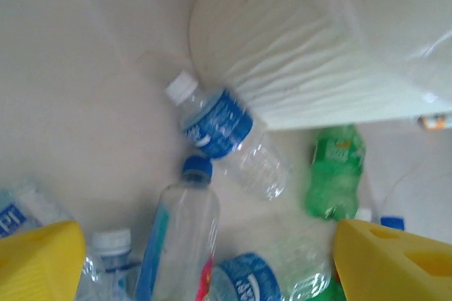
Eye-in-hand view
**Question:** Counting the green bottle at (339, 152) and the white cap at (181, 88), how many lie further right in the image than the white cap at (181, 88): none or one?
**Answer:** One

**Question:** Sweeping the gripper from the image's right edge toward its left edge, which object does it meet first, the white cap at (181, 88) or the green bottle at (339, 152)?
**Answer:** The green bottle

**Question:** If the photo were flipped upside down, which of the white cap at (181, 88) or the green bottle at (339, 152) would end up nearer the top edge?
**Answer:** The green bottle

